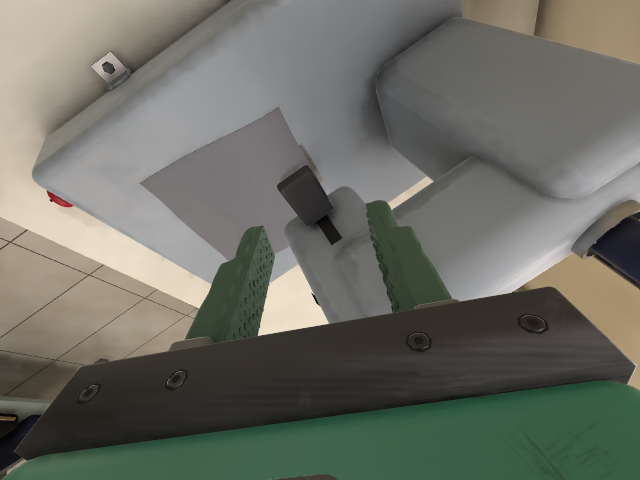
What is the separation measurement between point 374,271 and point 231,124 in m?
0.191

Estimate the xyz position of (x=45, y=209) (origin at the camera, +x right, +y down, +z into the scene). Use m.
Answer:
(-0.303, -0.034, 0.328)

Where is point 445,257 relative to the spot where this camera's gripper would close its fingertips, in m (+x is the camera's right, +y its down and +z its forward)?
(0.079, 0.016, 0.031)

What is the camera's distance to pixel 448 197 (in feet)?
0.670

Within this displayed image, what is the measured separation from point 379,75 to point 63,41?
0.276 m

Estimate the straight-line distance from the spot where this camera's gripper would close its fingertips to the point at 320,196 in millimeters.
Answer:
80

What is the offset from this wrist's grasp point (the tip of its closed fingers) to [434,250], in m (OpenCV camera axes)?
(0.074, 0.011, 0.036)

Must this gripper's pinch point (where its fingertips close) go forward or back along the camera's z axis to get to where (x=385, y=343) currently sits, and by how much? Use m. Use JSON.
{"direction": "back", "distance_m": 0.094}

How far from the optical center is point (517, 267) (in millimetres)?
182

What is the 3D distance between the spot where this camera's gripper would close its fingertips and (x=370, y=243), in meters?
0.069

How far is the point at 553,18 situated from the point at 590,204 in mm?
421

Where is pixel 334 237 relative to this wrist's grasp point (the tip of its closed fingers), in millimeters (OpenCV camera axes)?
(12, 3, 77)

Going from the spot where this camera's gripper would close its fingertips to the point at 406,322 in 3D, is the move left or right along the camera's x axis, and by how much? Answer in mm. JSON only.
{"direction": "right", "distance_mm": 19}

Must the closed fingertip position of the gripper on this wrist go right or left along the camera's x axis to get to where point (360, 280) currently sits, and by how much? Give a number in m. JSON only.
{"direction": "right", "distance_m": 0.028}

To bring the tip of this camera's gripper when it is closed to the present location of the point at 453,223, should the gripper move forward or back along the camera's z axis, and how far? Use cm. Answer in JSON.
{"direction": "forward", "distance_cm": 4.0}

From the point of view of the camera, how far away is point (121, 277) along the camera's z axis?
4.604 ft

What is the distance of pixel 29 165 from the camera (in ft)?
0.970

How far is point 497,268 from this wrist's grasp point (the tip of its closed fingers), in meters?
0.113

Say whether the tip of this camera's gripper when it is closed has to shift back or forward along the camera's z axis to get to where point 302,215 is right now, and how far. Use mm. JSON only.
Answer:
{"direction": "forward", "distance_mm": 80}

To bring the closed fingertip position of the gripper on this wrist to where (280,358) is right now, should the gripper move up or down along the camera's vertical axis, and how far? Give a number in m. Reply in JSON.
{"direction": "down", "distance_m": 0.029}
